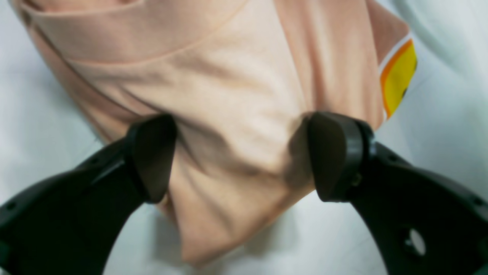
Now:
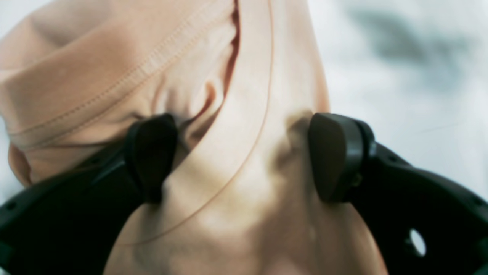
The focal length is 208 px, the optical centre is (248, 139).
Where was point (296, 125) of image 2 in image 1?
moved
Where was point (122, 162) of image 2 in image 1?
on the gripper
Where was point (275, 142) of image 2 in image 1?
moved
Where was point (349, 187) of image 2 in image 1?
on the gripper
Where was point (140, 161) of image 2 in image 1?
on the gripper
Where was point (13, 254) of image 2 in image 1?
on the gripper
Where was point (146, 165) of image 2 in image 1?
on the gripper
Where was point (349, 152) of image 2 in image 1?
on the gripper
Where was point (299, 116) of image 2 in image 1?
moved
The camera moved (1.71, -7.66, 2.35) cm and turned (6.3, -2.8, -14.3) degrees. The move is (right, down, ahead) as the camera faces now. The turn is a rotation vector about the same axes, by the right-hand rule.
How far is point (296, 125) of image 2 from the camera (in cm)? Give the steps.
Match in image 1: it moved, so can't triangulate
Depth by eye ~ 10.0 cm
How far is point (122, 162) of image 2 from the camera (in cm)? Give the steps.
Match in image 1: it moves with the camera, so can't triangulate
Depth by eye ~ 6.9 cm
